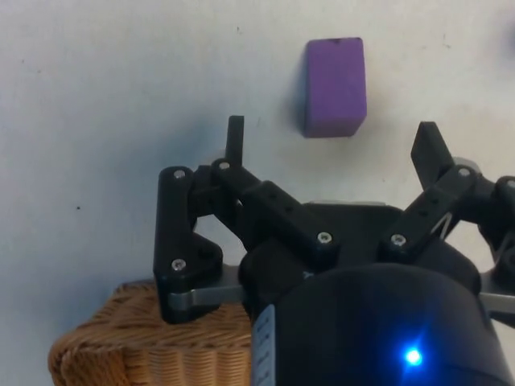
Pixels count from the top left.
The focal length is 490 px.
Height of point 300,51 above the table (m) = 0.000
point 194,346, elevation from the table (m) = 0.068
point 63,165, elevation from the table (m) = 0.000
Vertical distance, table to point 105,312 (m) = 0.036
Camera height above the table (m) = 0.251
